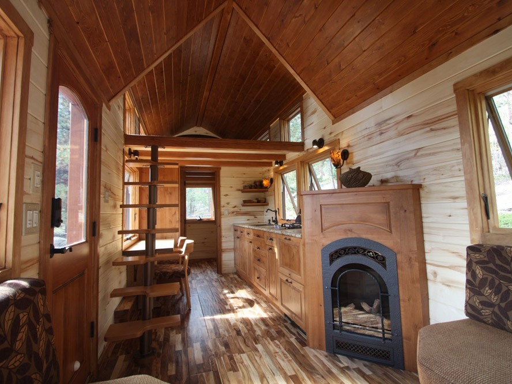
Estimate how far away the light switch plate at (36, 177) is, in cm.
115.7
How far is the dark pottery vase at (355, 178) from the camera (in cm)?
224.8
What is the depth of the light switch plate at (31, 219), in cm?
112.2
